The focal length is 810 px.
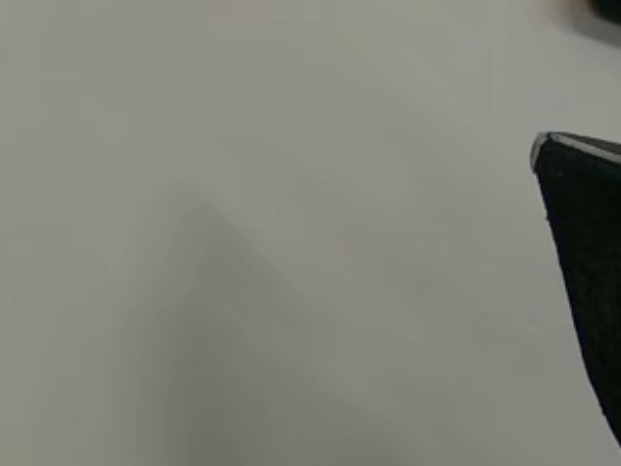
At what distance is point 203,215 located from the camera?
0.169 metres

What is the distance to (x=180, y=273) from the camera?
0.160m

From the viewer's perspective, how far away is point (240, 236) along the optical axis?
0.538 ft

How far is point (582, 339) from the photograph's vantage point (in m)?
0.094

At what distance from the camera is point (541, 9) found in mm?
204

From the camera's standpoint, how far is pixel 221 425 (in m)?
0.139

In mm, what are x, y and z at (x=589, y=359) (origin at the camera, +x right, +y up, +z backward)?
(30, -14, -93)

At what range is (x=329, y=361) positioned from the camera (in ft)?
0.468

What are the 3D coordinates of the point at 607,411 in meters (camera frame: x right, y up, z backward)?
(0.030, -0.018, -0.088)

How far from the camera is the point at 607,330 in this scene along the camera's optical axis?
0.088 m

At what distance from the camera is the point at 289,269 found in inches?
6.20
